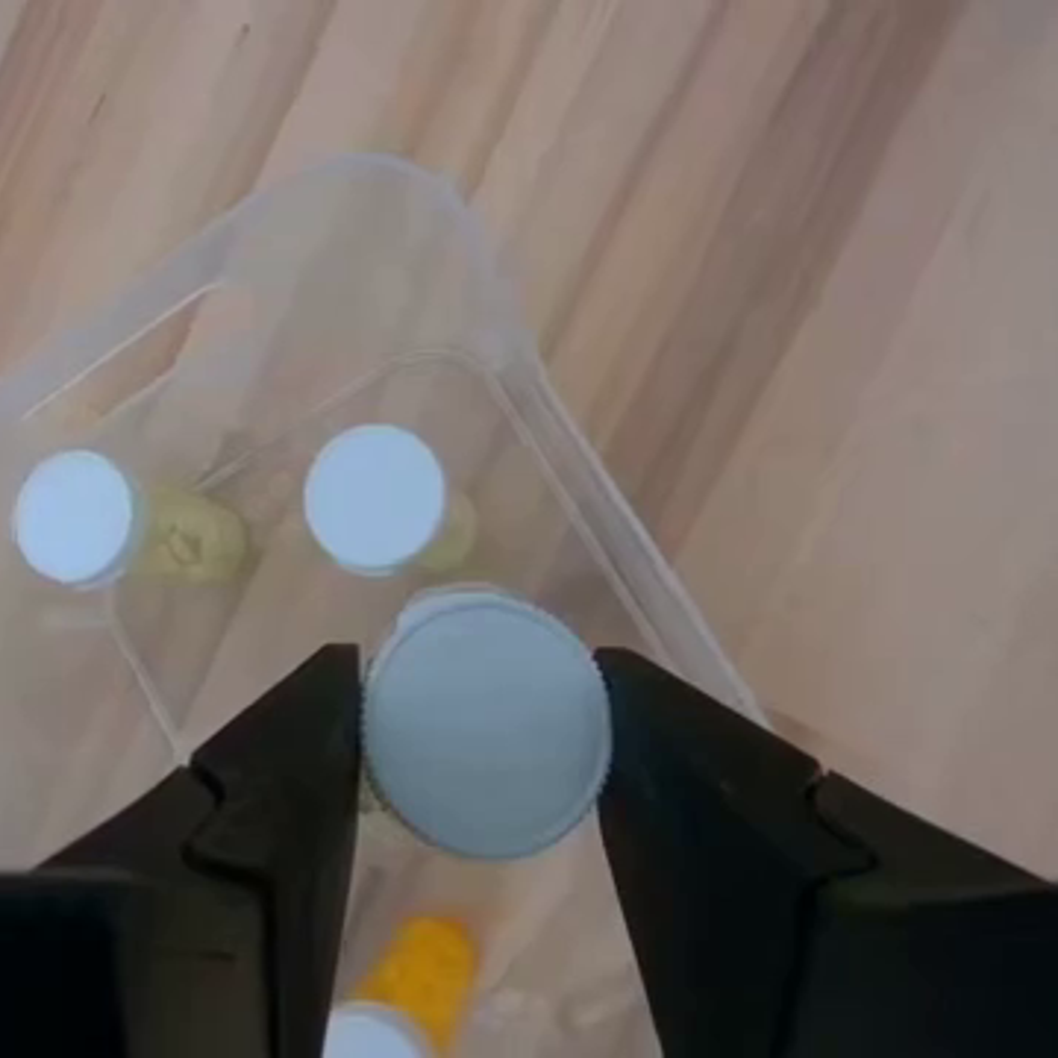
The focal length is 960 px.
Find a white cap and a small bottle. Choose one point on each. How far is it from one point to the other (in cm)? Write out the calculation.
White cap: at (374, 480), depth ≈ 16.6 cm
Small bottle: at (107, 527), depth ≈ 17.8 cm
Offset across the image ≈ 5.1 cm
Depth offset = 17.8 - 16.6 = 1.2 cm
Straight-line distance = √(offset across the image² + depth offset²) = √(5.1² + 1.2²) = 5.2 cm
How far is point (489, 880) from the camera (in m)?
0.217
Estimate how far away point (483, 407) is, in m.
0.223
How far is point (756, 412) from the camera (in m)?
0.211
